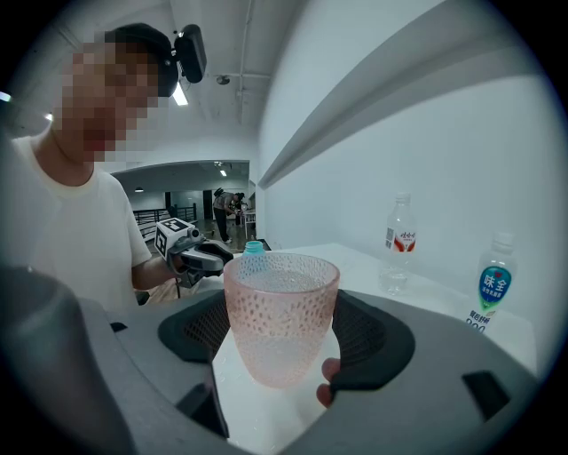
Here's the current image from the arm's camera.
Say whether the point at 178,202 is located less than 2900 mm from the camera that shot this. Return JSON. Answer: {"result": false}
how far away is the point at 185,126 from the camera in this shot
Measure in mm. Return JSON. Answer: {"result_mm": 2296}
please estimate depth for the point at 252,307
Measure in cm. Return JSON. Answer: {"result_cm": 6.3}
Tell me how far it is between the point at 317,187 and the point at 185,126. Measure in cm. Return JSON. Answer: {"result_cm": 352.0}
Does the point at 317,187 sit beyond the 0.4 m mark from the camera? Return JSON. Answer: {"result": true}
